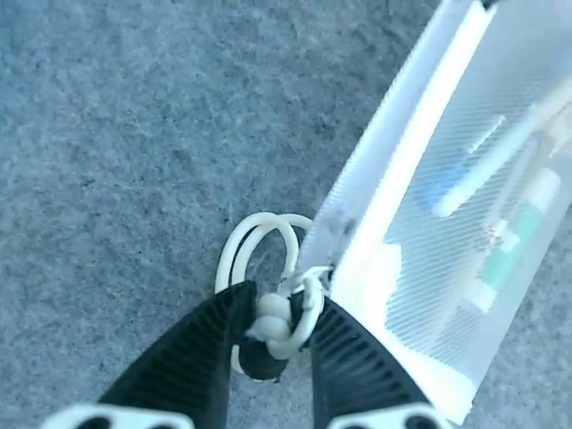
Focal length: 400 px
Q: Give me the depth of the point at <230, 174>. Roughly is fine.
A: 0.19 m
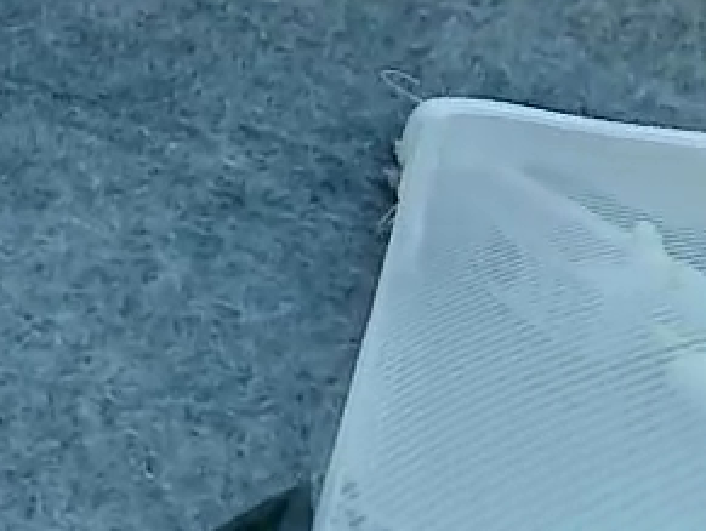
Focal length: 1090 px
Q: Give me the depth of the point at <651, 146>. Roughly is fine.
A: 0.26 m
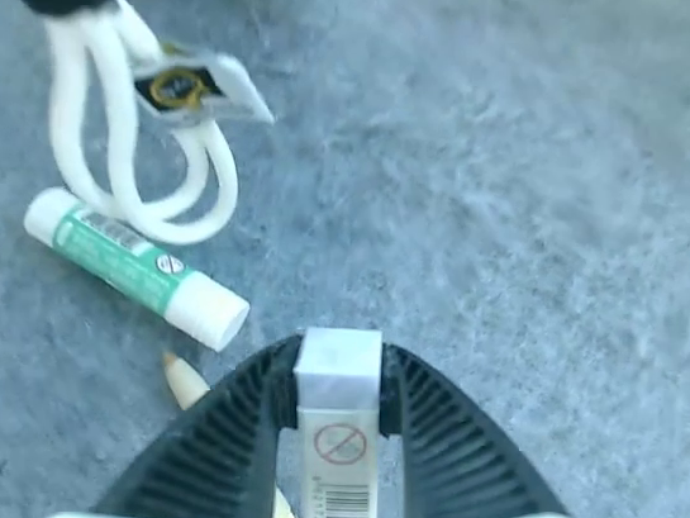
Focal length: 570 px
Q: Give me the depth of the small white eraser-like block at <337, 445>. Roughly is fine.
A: 0.12 m
